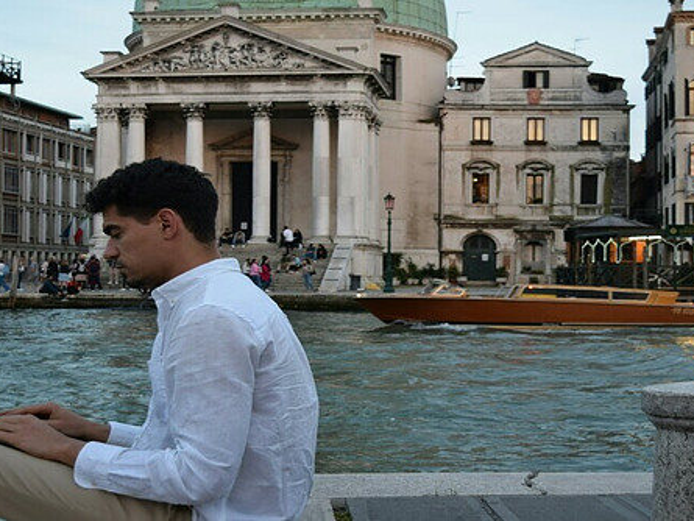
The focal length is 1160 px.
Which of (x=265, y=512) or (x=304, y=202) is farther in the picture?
(x=304, y=202)

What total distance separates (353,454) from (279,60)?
39820mm

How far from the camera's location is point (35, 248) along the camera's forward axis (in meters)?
77.7

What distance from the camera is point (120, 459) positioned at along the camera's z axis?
3362mm

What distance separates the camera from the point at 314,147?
50275 millimetres

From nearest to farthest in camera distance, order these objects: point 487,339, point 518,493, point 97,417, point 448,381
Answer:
1. point 518,493
2. point 97,417
3. point 448,381
4. point 487,339

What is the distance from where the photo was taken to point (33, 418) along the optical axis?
351 cm

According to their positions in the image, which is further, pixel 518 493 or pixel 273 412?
pixel 518 493

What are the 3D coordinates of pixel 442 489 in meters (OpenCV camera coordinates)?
(0.51, 1.23, 6.27)

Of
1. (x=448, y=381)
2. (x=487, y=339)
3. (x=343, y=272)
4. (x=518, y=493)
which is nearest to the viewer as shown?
(x=518, y=493)

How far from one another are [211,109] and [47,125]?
3012 cm

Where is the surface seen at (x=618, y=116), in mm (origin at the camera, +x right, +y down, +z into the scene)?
(12317, -6553, 52393)

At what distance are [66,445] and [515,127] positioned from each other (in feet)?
166

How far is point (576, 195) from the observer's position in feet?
174

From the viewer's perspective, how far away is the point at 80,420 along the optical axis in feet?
13.1

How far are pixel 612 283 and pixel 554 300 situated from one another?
13.2 meters

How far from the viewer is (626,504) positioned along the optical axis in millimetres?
5944

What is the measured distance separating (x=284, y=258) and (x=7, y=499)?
43.6 metres

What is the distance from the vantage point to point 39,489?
3.36 meters

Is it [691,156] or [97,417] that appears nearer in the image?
[97,417]

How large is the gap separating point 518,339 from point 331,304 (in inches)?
494

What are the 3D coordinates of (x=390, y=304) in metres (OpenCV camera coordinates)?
(1.10, 1.12, 29.34)

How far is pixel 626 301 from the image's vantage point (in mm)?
28942
